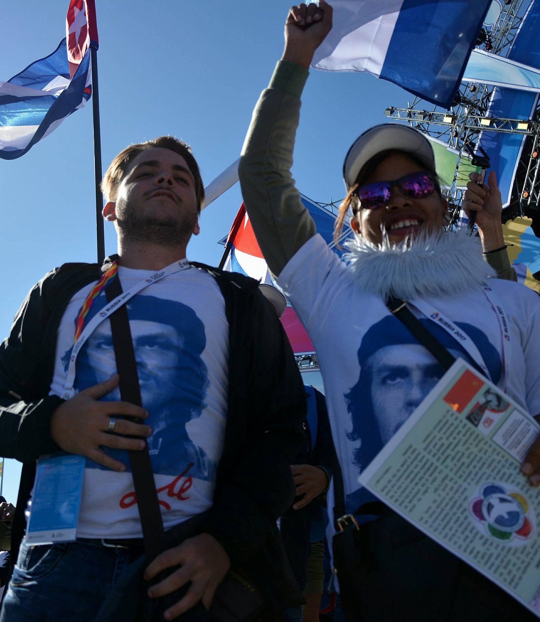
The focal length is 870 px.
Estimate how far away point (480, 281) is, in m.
1.455
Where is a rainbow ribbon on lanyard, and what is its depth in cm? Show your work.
Location: (93, 297)
Opposite edges: (73, 342), (115, 261)
Apparent size = √((115 - 73)² + (342 - 261)²) = 91 px
Actual size ≈ 16.6 cm
Distance = focal length × actual size / apparent size = 870 × 16.6 / 91 = 158.7 cm
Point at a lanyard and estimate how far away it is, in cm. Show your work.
Location: (108, 311)
Opposite edges: (62, 398), (184, 258)
Apparent size = √((184 - 62)² + (398 - 258)²) = 186 px
Actual size ≈ 32.6 cm
Distance = focal length × actual size / apparent size = 870 × 32.6 / 186 = 152.5 cm
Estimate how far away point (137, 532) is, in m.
1.385
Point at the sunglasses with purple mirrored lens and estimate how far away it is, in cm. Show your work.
Location: (404, 186)
Opposite edges: (358, 198), (434, 181)
Apparent size = √((434 - 358)² + (198 - 181)²) = 78 px
Actual size ≈ 14.1 cm
Distance = focal length × actual size / apparent size = 870 × 14.1 / 78 = 157.3 cm
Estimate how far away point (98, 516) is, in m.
1.387
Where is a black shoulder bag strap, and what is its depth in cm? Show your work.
Location: (142, 455)
Opposite edges: (115, 279), (155, 554)
Apparent size = √((155 - 115)² + (554 - 279)²) = 278 px
Actual size ≈ 45.0 cm
Distance = focal length × actual size / apparent size = 870 × 45.0 / 278 = 140.8 cm
